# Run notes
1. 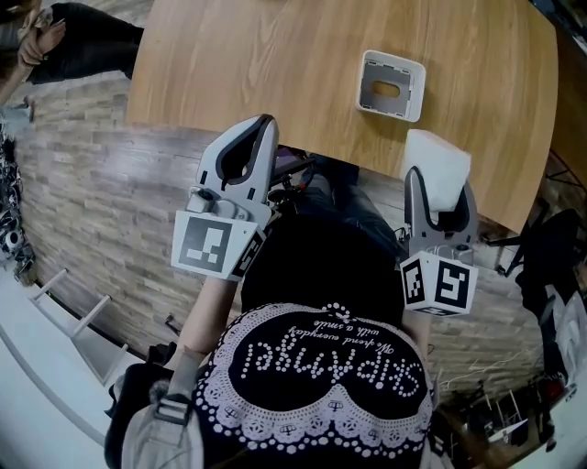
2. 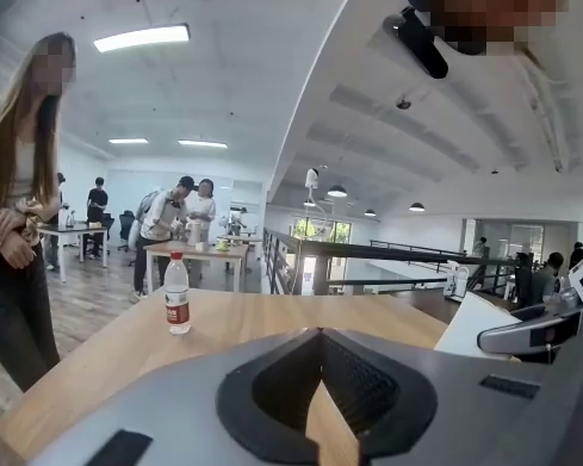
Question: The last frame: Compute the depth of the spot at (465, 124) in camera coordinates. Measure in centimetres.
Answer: about 229 centimeters

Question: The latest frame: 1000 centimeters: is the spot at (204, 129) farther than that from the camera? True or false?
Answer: false

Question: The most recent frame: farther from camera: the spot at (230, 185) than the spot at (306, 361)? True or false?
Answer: true

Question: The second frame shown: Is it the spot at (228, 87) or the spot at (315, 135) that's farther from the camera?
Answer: the spot at (315, 135)

